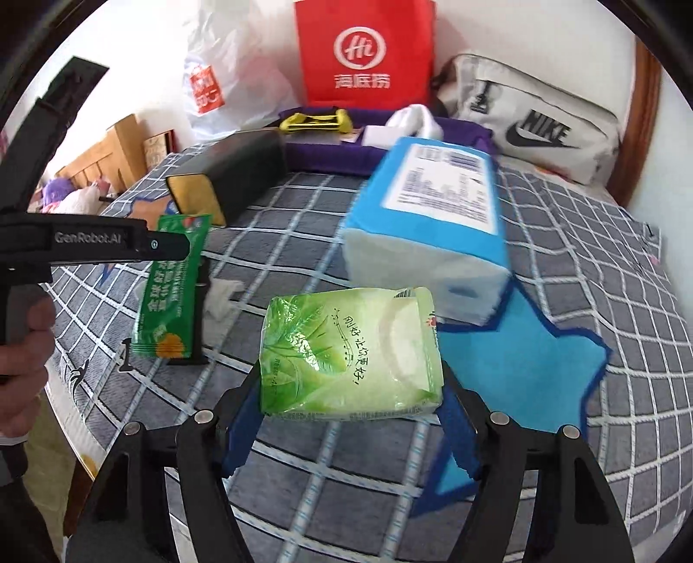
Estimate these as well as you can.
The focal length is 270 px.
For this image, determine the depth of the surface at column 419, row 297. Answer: Roughly 113 mm.
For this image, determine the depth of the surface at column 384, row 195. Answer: Roughly 147 mm.
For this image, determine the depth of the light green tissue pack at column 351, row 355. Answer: Roughly 101 mm.
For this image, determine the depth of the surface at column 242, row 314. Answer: Roughly 167 mm.
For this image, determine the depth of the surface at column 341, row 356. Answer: Roughly 102 mm.
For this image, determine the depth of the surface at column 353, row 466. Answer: Roughly 109 mm.
